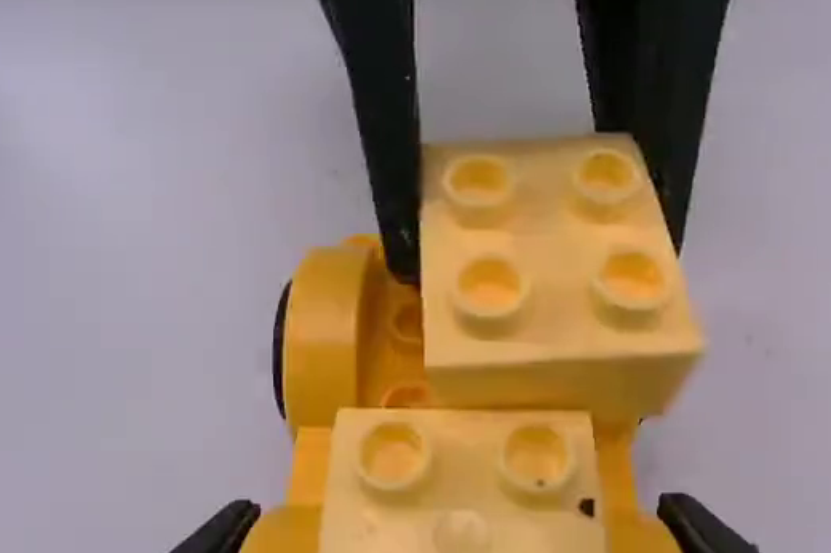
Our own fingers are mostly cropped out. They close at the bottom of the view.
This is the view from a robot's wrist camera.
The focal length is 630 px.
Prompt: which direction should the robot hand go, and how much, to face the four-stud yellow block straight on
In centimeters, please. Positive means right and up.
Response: (1.1, 4.3)

